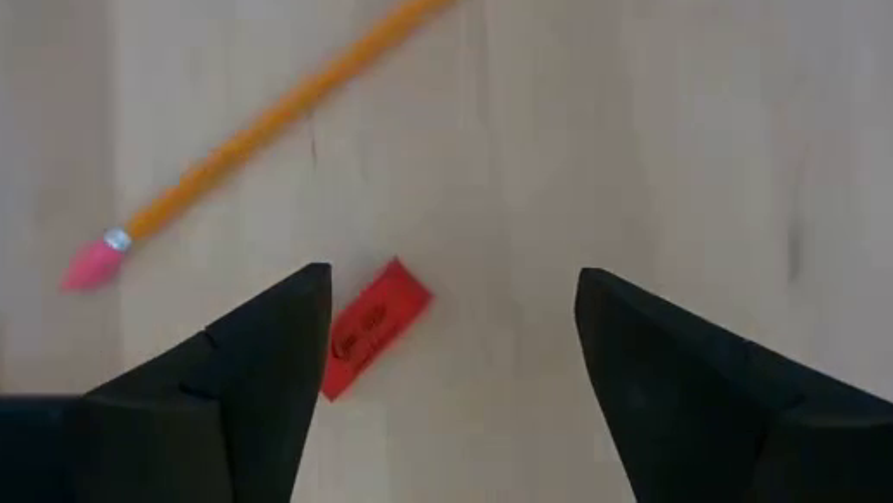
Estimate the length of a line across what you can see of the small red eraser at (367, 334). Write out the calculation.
Real size ≈ 1.9 cm
Edge pixels: (343, 310), (383, 350)
Apparent size = √((383 − 343)² + (350 − 310)²) = 57 px
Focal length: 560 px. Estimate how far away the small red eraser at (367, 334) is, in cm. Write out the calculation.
Distance from the camera = focal length × real size ÷ apparent size = 560 × 1.9 ÷ 57 = 18.7 cm
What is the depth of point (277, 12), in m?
0.207
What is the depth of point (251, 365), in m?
0.067
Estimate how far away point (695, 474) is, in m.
0.070
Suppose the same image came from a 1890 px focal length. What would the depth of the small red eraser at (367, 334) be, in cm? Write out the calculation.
Distance from the camera = focal length × real size ÷ apparent size = 1890 × 1.9 ÷ 57 = 63.0 cm
